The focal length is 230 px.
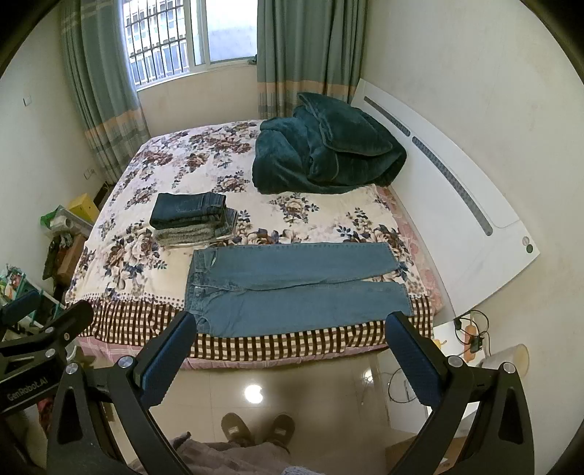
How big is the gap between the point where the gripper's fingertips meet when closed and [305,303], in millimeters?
677

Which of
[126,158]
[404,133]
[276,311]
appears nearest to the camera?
[276,311]

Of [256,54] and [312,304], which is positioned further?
[256,54]

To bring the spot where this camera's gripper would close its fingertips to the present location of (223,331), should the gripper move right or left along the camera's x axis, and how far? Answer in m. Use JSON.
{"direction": "left", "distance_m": 0.231}

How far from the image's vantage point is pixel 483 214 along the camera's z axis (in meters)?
0.645

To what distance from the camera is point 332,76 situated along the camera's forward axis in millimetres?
1524

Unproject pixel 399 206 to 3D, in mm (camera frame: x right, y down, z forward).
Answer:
(619, -223, 1160)

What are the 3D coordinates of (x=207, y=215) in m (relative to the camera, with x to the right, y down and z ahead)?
(-0.327, -0.123, 0.843)

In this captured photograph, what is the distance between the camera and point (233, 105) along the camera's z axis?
1.767 m

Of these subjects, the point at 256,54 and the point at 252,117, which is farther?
the point at 252,117

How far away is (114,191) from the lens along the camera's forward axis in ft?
3.997

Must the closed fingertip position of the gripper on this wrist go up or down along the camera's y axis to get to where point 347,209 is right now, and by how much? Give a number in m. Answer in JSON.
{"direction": "up", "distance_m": 0.223}

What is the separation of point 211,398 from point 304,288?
0.792 meters

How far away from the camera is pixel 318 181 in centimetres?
111.8

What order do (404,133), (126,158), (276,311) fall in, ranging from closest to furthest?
(276,311) < (404,133) < (126,158)

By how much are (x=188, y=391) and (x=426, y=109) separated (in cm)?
198.4

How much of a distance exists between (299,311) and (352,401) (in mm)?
672

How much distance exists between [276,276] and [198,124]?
6.103 ft

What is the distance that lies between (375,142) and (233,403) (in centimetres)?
156.6

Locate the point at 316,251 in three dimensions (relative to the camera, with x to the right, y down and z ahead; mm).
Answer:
(107, 23, 940)

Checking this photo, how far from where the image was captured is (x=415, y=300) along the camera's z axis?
804mm

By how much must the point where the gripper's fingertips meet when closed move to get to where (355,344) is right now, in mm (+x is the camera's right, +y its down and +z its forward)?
(231, 314, 603)

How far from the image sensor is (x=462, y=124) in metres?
0.676

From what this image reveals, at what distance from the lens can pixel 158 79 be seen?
1.504 meters

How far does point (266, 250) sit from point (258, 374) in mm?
647

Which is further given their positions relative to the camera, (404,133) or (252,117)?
(252,117)

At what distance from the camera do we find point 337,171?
1.085 m
